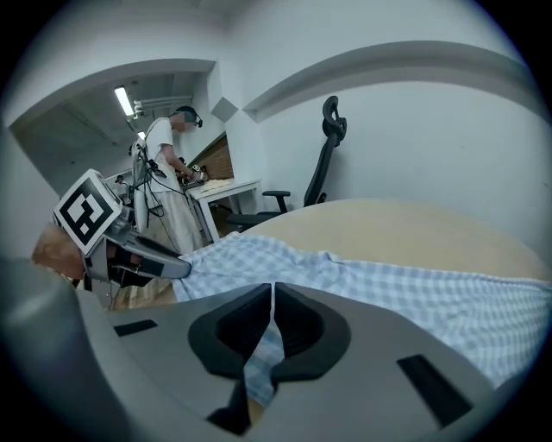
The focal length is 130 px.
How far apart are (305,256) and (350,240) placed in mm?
97

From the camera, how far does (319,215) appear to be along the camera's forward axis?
33.7 centimetres

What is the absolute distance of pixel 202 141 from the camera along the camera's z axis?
220.6 cm

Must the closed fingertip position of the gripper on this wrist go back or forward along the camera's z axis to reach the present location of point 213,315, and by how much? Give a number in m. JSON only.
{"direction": "back", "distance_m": 0.055}

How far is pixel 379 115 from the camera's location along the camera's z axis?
485mm

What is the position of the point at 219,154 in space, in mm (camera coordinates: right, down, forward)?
(-968, -1131, 2077)

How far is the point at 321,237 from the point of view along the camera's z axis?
0.788 ft

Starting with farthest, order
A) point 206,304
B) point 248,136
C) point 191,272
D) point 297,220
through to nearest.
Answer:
1. point 248,136
2. point 297,220
3. point 191,272
4. point 206,304

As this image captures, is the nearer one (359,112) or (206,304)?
(206,304)

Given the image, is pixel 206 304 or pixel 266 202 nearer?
pixel 206 304

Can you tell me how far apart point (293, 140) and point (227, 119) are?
0.898m

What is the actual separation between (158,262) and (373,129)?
3.208 ft

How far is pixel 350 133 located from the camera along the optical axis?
0.646 meters

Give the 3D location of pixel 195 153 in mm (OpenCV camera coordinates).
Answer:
(-1985, -1633, 2800)

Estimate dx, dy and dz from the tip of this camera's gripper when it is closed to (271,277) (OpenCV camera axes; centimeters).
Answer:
(0.3, 2.6, 5.9)

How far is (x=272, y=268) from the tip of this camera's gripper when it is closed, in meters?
0.077

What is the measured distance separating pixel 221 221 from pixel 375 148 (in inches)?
93.82

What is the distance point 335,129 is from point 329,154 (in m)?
0.157

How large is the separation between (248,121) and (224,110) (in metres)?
0.308

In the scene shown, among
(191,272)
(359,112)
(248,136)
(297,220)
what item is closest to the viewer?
(191,272)

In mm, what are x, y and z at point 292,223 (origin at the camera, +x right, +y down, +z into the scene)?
(45, 12, 317)

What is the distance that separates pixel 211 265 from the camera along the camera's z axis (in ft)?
0.633

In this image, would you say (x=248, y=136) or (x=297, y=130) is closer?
(x=297, y=130)

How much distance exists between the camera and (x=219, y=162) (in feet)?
7.205

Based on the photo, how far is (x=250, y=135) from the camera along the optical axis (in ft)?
3.893

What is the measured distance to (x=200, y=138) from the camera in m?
2.256

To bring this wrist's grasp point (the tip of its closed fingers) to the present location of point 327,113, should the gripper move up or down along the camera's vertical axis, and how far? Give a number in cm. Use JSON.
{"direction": "up", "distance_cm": 47.8}
